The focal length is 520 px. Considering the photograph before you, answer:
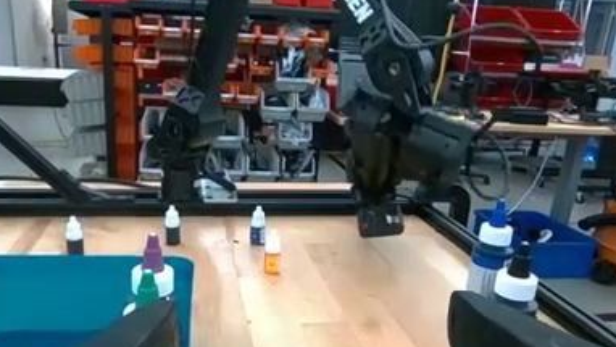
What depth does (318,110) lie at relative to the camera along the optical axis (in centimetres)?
236.0

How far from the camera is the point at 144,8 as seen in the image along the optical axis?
229.1 centimetres

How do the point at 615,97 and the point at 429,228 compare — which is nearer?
the point at 429,228

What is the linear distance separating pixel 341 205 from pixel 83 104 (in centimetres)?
219.1

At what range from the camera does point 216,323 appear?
46.1 centimetres

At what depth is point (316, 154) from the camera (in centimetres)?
246.4

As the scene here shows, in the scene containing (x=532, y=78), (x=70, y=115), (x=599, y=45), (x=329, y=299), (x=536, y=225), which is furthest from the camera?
(x=599, y=45)

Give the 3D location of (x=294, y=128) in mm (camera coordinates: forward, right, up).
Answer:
(2365, -68, 198)

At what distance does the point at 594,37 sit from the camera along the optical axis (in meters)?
4.869

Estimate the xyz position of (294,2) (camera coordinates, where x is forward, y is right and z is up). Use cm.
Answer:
(230.0, -6.6, 72.5)

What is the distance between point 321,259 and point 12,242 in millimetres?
377

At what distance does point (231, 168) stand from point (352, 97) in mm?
1729

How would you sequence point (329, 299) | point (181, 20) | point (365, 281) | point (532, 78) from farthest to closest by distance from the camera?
point (532, 78), point (181, 20), point (365, 281), point (329, 299)

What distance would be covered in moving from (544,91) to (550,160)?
25.89 inches

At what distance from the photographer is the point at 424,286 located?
578mm

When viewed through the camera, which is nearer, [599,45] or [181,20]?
[181,20]

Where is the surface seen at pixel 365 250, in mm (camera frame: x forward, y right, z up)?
(668, 72, -100)

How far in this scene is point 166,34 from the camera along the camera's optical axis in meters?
2.250

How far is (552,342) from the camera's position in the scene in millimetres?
79

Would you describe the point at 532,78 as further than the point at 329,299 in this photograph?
Yes

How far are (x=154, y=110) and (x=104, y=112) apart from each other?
1.730 feet

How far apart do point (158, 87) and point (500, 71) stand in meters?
2.344

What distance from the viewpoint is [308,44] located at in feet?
7.554
